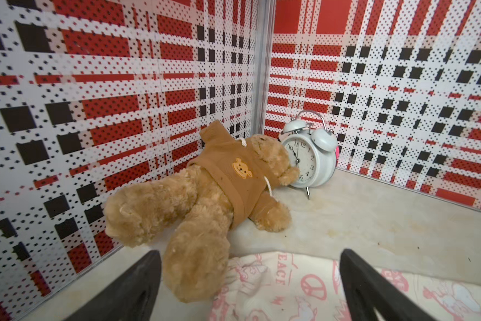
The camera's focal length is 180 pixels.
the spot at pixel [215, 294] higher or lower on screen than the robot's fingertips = Lower.
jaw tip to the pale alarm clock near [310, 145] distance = 27.8 cm.
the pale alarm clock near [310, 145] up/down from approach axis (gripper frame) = Down by 5.2 cm.
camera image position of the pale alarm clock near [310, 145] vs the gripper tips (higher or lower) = Higher.
